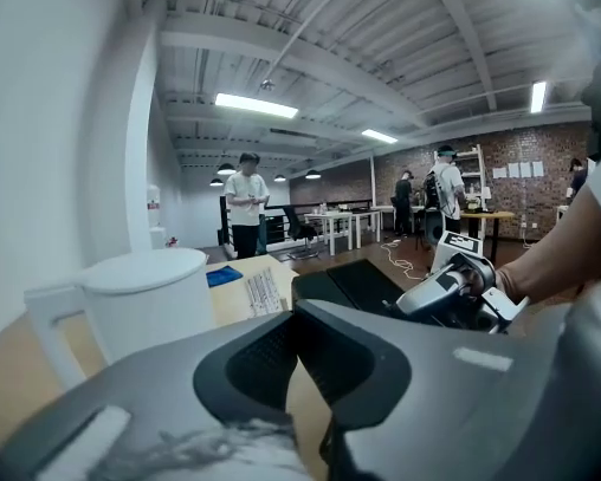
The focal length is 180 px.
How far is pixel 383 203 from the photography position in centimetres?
482.4

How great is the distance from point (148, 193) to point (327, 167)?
200.21 inches

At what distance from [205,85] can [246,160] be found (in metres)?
1.707

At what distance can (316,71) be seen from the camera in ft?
5.074

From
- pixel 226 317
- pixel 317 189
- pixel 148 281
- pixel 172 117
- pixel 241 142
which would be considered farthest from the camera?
pixel 317 189

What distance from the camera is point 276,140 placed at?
416.6 cm

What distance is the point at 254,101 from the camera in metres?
1.783

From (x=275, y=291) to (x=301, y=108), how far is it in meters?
3.828

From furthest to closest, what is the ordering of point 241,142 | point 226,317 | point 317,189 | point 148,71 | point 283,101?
point 317,189 → point 241,142 → point 283,101 → point 148,71 → point 226,317

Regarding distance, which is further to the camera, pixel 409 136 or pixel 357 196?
pixel 357 196

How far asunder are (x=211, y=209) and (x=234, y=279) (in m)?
5.033

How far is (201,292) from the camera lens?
0.158 metres

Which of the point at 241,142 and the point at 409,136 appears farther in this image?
the point at 241,142

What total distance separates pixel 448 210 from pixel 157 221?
11.072ft

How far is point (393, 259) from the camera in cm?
280.1

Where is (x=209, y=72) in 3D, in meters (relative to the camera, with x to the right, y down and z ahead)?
(-1.242, -2.274, 1.619)

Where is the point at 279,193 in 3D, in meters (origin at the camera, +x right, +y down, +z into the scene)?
(-0.672, -1.540, 5.623)

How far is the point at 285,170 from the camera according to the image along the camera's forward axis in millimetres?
5578

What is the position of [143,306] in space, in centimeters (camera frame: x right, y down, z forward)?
(-11.6, 5.5, 10.6)

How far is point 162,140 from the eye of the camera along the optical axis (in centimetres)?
236.2

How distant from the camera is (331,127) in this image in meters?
3.936

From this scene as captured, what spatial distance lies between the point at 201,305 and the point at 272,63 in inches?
89.76

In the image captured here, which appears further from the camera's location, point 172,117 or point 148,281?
point 172,117
